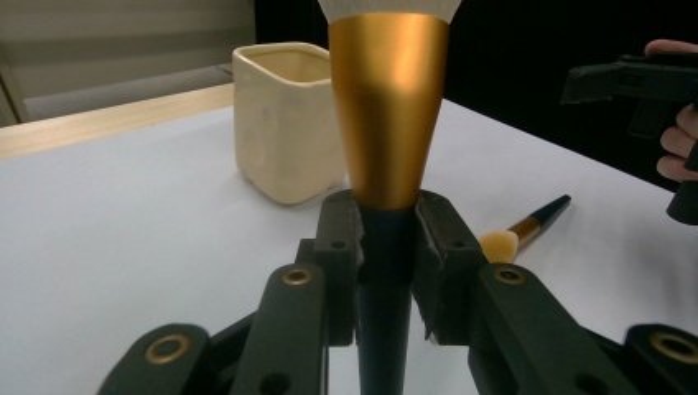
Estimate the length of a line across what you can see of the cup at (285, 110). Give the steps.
Actual span: about 13.4 cm
Opposite edges: (280, 42), (293, 203)
Span in pixels = sqrt((293 - 280)^2 + (203 - 42)^2) = 162 px
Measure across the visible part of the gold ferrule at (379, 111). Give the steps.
Actual span: about 2.2 cm
Opposite edges: (338, 111), (437, 111)
Span in pixels = 437 - 338 = 99 px
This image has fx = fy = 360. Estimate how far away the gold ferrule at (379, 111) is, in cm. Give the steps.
Distance from the camera = focal length * actual span / span in pixels = 360 * 2.2 / 99 = 8.0 cm
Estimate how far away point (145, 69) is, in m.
1.365
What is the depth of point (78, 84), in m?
1.238
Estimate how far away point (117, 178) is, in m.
0.293
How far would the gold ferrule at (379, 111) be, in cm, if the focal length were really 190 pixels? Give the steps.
Distance from the camera = focal length * actual span / span in pixels = 190 * 2.2 / 99 = 4.2 cm
